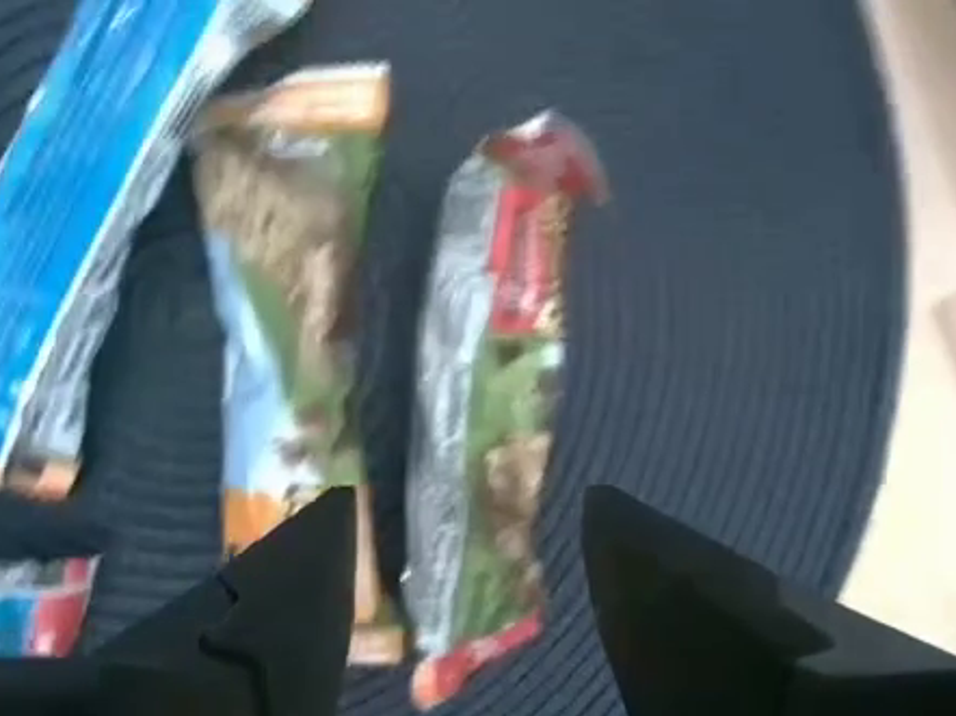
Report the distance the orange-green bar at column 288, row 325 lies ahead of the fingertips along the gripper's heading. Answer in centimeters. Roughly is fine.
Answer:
4
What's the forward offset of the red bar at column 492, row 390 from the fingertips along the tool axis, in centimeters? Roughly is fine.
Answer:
4
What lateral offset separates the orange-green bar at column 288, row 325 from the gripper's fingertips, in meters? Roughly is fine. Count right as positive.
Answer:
-0.03
